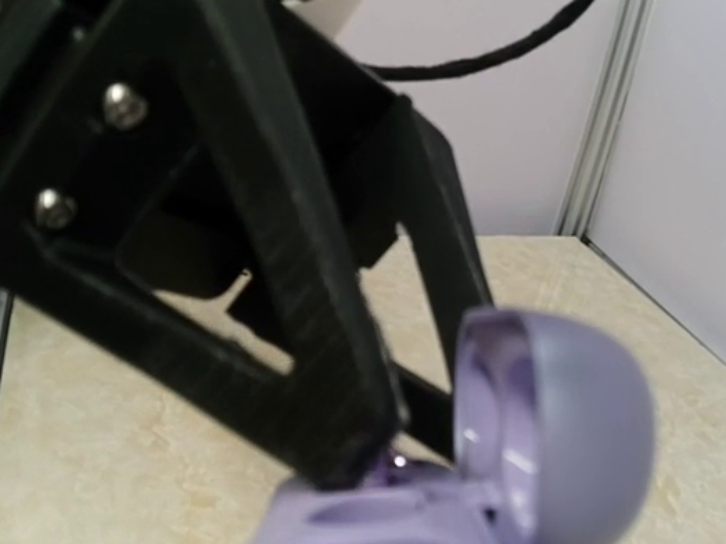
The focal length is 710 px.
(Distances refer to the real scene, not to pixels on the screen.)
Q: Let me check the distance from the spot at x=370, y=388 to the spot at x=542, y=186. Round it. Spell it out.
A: ninety-three centimetres
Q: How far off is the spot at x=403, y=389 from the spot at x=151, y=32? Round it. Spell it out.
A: eight centimetres
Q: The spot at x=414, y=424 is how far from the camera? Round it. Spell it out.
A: fourteen centimetres
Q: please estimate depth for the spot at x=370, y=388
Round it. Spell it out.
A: nine centimetres
